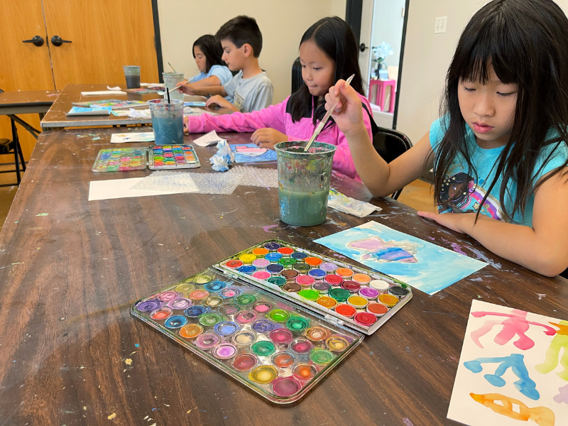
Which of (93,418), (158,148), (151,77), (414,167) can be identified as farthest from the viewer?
(151,77)

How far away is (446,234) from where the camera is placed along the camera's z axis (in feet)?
2.43

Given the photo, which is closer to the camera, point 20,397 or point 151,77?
point 20,397

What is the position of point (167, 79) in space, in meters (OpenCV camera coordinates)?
(-0.64, -0.74, 2.22)

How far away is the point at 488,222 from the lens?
0.72 metres

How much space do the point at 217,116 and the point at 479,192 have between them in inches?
40.8

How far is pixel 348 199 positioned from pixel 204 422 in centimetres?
61

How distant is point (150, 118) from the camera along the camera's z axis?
1706 mm

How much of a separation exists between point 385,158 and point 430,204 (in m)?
1.44

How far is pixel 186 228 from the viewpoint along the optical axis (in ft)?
2.38

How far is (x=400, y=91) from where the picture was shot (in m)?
3.26

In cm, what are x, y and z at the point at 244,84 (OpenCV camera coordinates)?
(-23, -76, 237)

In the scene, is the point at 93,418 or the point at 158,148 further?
the point at 158,148

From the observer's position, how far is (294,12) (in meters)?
4.06

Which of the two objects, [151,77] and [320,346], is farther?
[151,77]

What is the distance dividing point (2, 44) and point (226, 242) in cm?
383

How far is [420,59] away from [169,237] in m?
2.84

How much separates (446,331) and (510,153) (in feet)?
1.58

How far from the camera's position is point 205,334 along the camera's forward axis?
1.45ft

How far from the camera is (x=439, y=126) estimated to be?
0.98 meters

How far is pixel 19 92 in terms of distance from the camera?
2.78 m

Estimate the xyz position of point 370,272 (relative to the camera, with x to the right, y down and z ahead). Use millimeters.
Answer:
(123, 85, 574)

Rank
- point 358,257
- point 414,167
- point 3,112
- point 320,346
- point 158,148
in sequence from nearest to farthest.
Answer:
point 320,346 → point 358,257 → point 414,167 → point 158,148 → point 3,112
